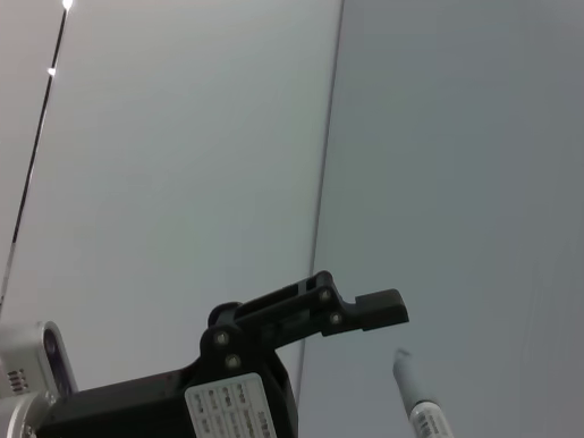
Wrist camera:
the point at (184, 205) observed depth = 83.3 cm
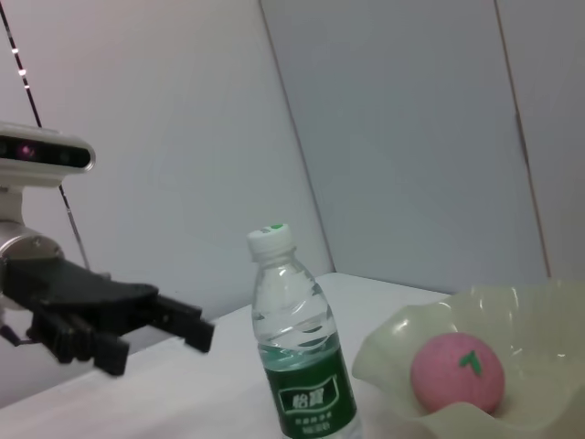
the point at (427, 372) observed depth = 41.0 cm
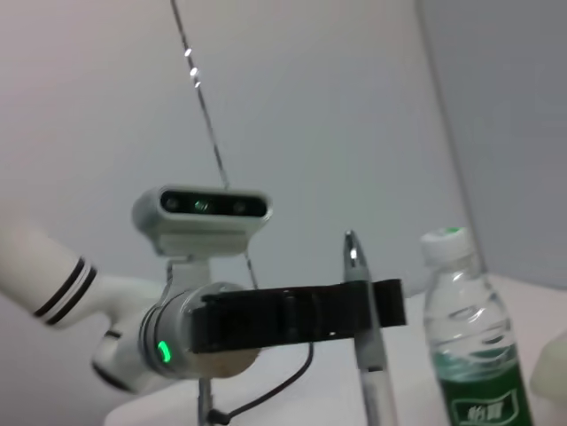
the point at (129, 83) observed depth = 77.8 cm
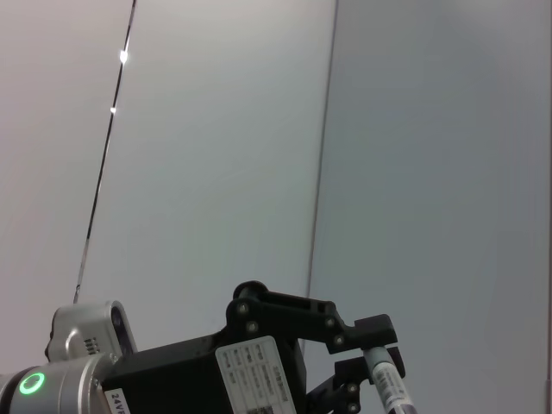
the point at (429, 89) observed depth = 73.9 cm
